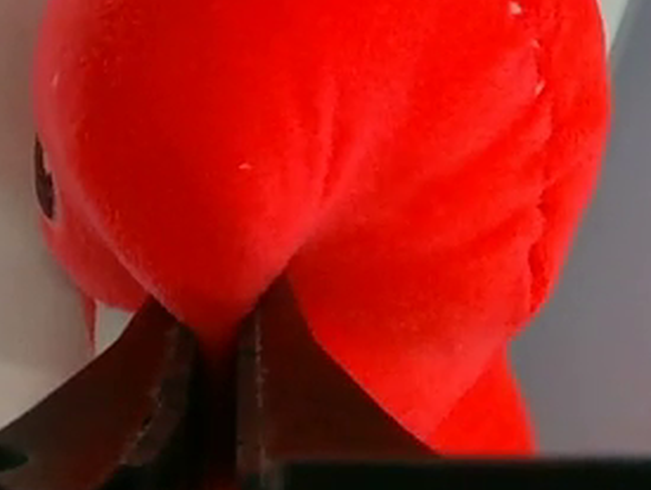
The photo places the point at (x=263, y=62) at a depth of 11.9 centimeters.
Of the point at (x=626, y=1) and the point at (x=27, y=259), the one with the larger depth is the point at (x=626, y=1).
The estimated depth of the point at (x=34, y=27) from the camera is 17.9 centimeters.
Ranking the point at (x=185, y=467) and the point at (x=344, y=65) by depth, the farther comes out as the point at (x=344, y=65).
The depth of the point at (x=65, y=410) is 8.7 centimeters.
